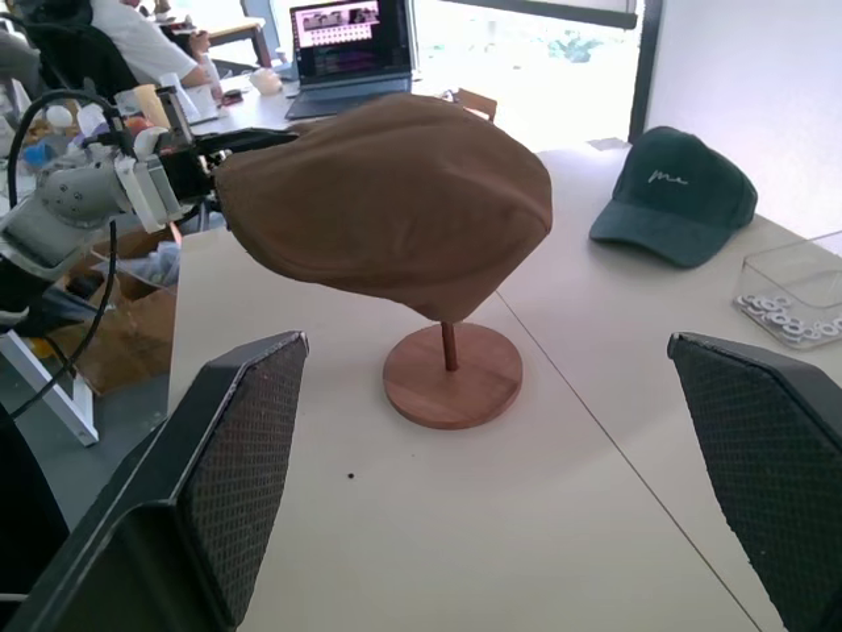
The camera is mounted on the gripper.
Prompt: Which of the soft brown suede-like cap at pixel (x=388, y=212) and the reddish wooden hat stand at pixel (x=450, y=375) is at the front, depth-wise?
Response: The soft brown suede-like cap.

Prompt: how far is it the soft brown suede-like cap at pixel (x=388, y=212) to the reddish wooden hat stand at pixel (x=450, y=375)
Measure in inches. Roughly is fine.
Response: Around 8in.

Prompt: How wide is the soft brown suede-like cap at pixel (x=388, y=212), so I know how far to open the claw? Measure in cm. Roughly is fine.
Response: Around 15cm.

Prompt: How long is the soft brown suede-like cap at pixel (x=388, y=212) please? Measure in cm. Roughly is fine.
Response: Around 22cm.

